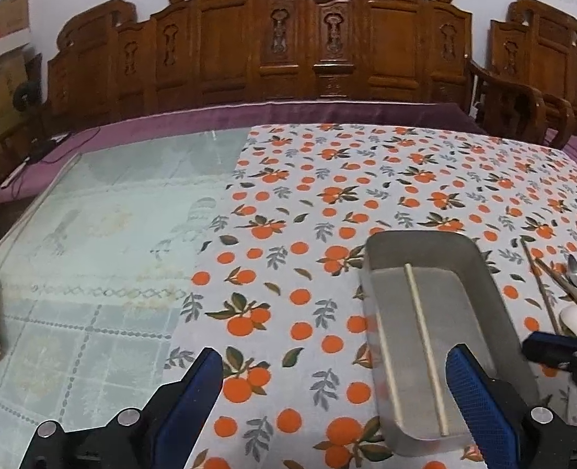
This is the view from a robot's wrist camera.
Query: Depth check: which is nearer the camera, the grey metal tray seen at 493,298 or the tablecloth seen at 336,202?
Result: grey metal tray
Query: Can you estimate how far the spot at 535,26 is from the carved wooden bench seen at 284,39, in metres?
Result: 1.175
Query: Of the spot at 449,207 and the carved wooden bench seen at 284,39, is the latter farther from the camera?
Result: Yes.
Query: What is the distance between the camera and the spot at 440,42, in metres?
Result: 1.083
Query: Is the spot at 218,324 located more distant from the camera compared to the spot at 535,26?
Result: No.
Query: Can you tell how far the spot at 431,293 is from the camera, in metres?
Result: 0.313
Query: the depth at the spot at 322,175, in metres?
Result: 0.519
